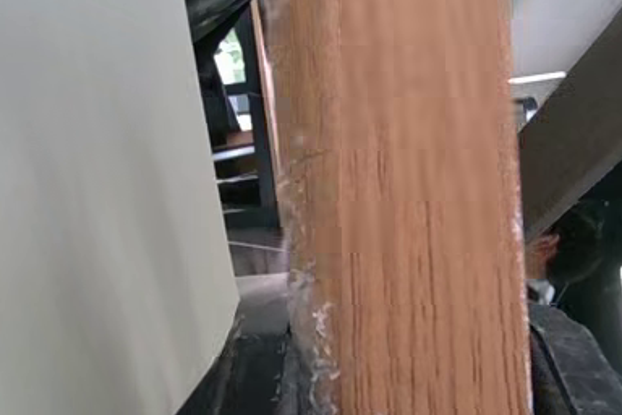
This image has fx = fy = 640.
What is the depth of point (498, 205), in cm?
6.6
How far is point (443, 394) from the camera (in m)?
0.07
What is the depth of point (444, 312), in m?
0.07
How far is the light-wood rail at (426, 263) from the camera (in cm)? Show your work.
True size ≈ 2.5 cm
Opposite edges: (291, 272), (523, 258)
Size in the image = sqrt((523 - 291)^2 + (272 - 258)^2) = 232 px
Distance = focal length * true size / size in the image = 640 * 2.5 / 232 = 6.9 cm
